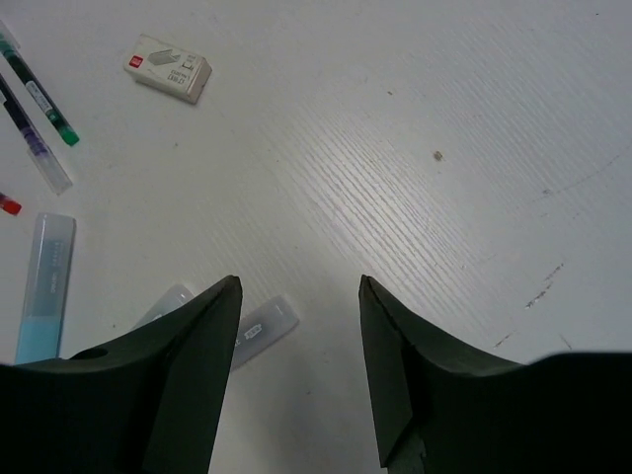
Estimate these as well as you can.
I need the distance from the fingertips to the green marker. ~0.275 m
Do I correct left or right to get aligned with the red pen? left
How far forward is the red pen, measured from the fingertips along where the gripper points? ~0.123 m
